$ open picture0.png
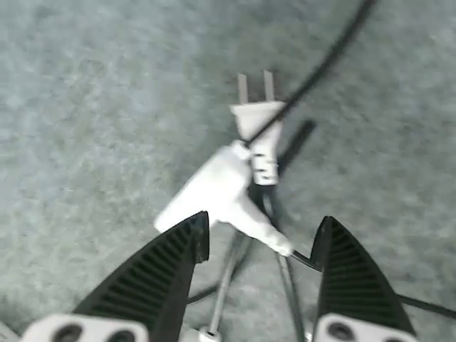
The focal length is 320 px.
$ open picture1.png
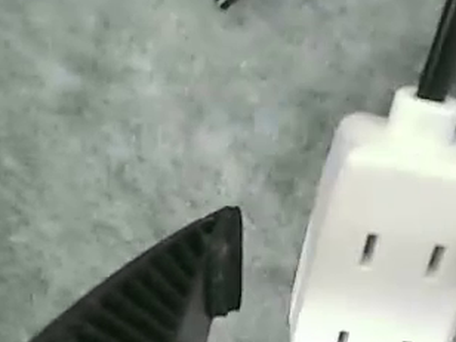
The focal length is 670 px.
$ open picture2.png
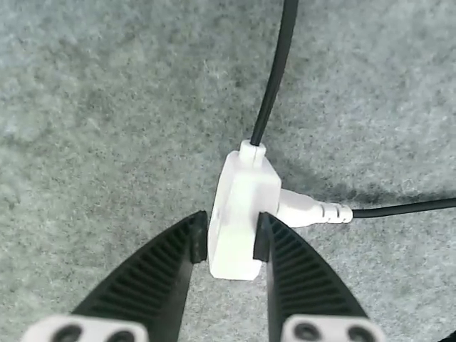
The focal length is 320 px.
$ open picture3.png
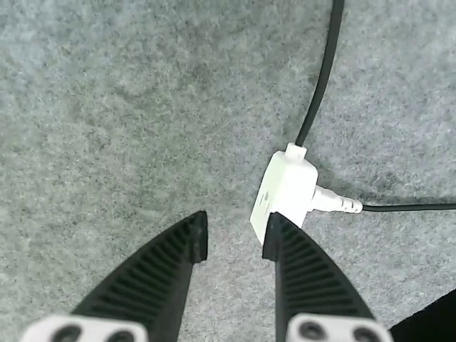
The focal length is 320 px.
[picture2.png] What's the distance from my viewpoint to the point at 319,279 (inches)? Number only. 3.7
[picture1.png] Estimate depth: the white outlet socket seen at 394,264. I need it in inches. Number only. 4.5
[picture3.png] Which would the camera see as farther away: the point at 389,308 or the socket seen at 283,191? point at 389,308
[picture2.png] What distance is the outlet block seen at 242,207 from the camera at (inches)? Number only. 5.1
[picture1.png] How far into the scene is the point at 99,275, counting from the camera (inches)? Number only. 5.8
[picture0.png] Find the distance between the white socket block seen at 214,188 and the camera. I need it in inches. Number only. 6.0
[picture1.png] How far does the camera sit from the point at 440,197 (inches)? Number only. 4.3
